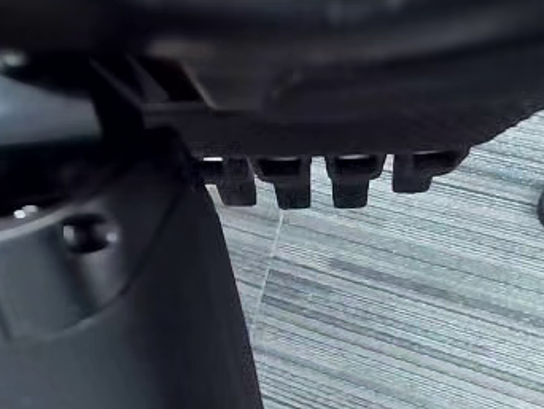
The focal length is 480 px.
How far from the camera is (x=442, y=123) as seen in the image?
0.064 metres

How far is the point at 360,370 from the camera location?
0.550 metres

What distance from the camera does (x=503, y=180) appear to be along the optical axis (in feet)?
1.738

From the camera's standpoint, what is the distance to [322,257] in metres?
0.581

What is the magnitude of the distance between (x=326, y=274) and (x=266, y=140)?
20.45 inches

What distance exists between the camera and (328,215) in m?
0.585

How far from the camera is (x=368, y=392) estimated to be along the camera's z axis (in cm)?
54.4

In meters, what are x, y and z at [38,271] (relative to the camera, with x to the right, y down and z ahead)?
(-0.023, 0.007, 0.048)

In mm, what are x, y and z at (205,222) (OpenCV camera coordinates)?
(-9, 3, 68)

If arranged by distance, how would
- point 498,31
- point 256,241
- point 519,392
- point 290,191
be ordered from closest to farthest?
point 498,31 → point 290,191 → point 519,392 → point 256,241

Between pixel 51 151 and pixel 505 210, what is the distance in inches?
21.70

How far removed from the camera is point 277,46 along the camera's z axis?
0.047m

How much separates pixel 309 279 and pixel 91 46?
548mm

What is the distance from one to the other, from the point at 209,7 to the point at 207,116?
0.76 inches

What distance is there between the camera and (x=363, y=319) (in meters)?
0.557

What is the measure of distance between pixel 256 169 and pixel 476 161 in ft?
1.629

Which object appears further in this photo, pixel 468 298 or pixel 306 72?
pixel 468 298

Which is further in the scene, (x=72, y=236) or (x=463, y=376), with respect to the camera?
(x=463, y=376)

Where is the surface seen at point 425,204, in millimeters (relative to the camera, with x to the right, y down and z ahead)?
(179, 0, 552)

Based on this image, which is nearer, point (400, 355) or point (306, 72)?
point (306, 72)

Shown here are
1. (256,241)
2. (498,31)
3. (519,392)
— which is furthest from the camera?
(256,241)

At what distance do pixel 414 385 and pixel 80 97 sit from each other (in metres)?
0.559

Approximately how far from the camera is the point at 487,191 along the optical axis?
533 millimetres
